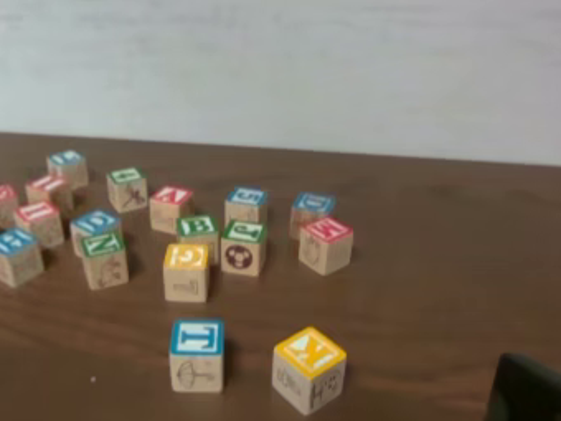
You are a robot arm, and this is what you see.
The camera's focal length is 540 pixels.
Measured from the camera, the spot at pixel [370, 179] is 0.572 metres away.
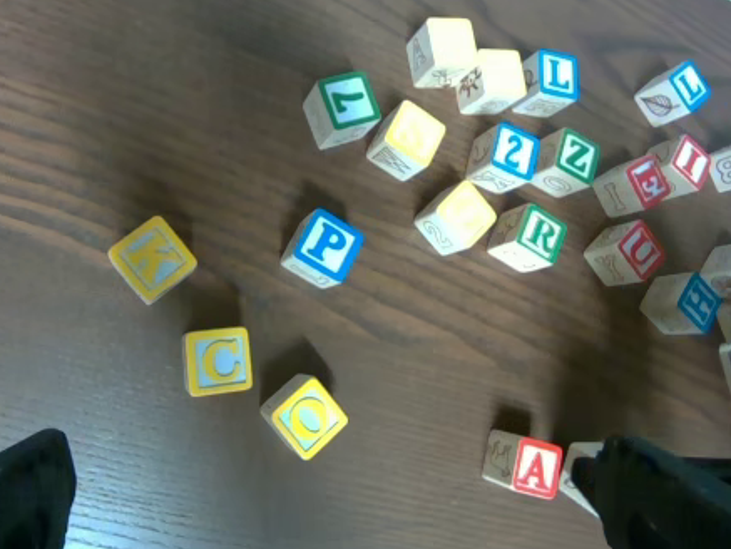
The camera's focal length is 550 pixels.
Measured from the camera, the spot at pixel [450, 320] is 0.337 metres away.
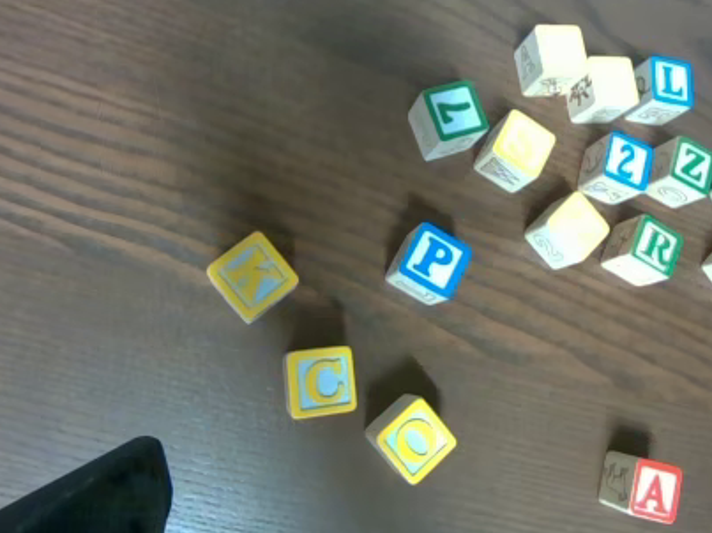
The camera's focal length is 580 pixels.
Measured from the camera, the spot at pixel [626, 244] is 0.312 metres away.
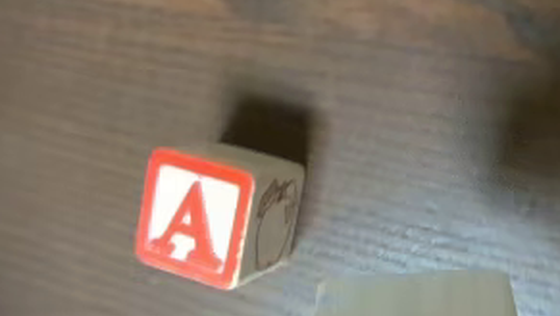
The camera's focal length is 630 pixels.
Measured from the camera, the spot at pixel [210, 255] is 0.157 metres away.
